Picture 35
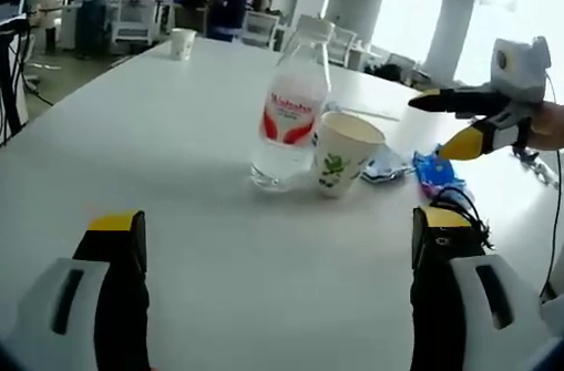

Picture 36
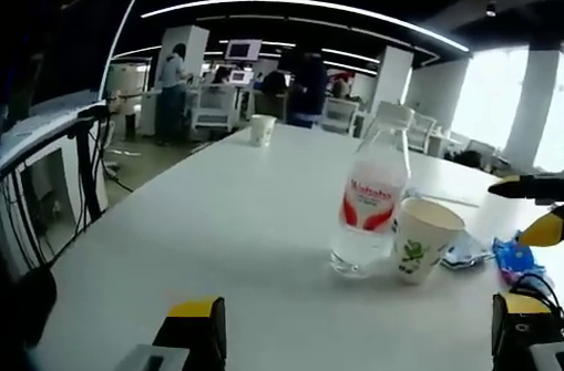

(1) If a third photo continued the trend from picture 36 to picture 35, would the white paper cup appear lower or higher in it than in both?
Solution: higher
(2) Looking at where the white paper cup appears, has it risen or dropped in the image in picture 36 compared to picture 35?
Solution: dropped
